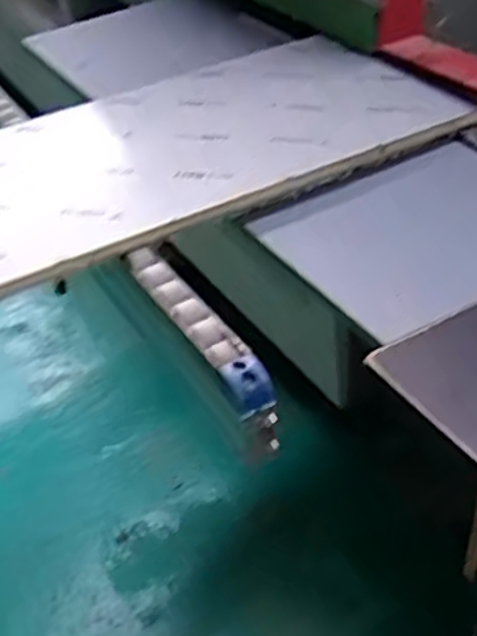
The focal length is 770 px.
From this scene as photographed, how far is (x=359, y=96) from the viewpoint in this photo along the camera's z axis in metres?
1.19

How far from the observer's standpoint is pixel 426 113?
44.41 inches

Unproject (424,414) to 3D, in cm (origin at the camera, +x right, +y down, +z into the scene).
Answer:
(17.5, 9.1, 71.7)

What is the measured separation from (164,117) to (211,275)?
97.7 cm

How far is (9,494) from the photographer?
6.251 feet

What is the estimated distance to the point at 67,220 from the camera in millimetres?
967

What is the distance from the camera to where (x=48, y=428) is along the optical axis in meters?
2.04

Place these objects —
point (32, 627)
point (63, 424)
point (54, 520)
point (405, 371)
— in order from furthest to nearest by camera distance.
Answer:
point (63, 424)
point (54, 520)
point (32, 627)
point (405, 371)

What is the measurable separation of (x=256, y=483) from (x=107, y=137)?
0.97 m

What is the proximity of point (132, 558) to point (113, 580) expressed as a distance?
6.8 cm

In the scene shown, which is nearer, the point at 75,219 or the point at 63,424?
the point at 75,219

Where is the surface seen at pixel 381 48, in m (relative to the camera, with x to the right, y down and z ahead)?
(0.217, -0.400, 1.245)

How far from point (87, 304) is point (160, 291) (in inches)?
58.49

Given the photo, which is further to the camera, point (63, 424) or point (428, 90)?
point (63, 424)

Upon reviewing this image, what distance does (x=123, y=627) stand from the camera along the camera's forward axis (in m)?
1.49

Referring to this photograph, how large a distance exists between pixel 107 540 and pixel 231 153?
987 millimetres

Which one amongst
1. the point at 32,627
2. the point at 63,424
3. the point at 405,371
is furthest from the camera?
the point at 63,424

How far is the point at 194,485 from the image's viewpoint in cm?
181.8

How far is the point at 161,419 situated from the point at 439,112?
3.573 feet

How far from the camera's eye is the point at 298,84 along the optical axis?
1.22m

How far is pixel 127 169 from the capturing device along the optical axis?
102.3 cm

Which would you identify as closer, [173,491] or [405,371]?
[405,371]

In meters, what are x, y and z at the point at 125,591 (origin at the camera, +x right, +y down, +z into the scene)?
(-0.238, 0.575, 1.563)
